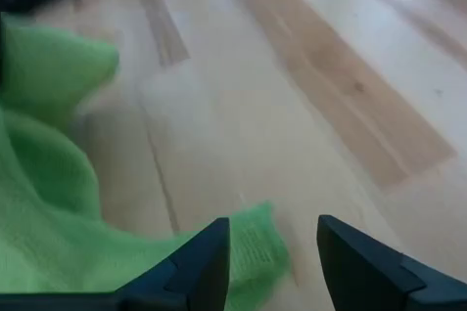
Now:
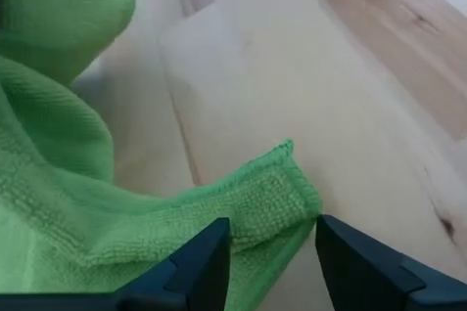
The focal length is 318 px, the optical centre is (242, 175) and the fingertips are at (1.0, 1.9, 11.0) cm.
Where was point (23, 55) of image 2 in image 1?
[23, 107]
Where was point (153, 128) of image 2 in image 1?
[134, 171]
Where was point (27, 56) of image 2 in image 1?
[27, 107]
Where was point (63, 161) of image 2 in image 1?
[57, 203]
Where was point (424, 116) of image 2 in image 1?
[360, 170]
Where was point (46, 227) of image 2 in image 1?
[43, 268]
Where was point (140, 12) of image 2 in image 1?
[123, 64]
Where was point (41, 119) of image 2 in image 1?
[37, 166]
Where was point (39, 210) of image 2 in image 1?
[38, 253]
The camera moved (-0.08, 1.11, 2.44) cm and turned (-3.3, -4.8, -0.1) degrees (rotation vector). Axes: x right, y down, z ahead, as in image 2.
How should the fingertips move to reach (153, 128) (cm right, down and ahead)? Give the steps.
Match in image 1: (134, 171)
Lens distortion: small
Corrected for the turn = (134, 171) rotated by (3.3, 4.8, 0.1) degrees = (163, 153)
Parallax in y = 153 - 128 = 25 px
Pixels from centre = 153 - 175 = -22 px
Depth = (focal length * move down - pixels from centre * move ahead) / parallax = (318 * 1.11 - (-22) * 2.44) / 25 = (352.98 - (-53.68)) / 25 = 406.66 / 25 = 16.3 cm
Right of the camera = (x - centre x) * depth / focal length = (153 - 242) * 16.3 / 318 = -4.6 cm
Down from the camera = (y - centre y) * depth / focal length = (128 - 175) * 16.3 / 318 = -2.4 cm
Offset = (right, down, depth) - fingertips = (-4.6, -2.4, 16.3) - (1.0, 1.9, 11.0) = (-5.6, -4.3, 5.3) cm
Between the fingers? no
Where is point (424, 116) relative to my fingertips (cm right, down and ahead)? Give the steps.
Match in image 1: (360, 170)
Lens distortion: small
Corrected for the turn = (360, 170) rotated by (3.3, 4.8, 0.1) degrees = (392, 151)
Parallax in y = 151 - 116 = 35 px
Pixels from centre = 151 - 175 = -24 px
Depth = (focal length * move down - pixels from centre * move ahead) / parallax = (318 * 1.11 - (-24) * 2.44) / 35 = (352.98 - (-58.56)) / 35 = 411.54 / 35 = 11.8 cm
Right of the camera = (x - centre x) * depth / focal length = (424 - 242) * 11.8 / 318 = 6.8 cm
Down from the camera = (y - centre y) * depth / focal length = (116 - 175) * 11.8 / 318 = -2.2 cm
Offset = (right, down, depth) - fingertips = (6.8, -2.2, 11.8) - (1.0, 1.9, 11.0) = (5.8, -4.1, 0.8) cm
Between the fingers? no
